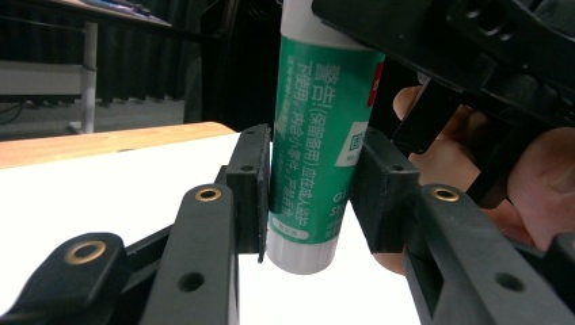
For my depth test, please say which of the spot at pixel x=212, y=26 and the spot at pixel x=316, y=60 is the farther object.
the spot at pixel x=212, y=26

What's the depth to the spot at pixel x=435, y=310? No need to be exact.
6 cm

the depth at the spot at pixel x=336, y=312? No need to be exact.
26 cm

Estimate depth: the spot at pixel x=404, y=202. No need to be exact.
8 cm

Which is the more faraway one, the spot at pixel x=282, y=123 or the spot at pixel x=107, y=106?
the spot at pixel x=107, y=106

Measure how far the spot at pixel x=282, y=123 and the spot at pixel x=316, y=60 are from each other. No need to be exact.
2 cm

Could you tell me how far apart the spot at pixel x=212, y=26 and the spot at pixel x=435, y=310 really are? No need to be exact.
154 cm

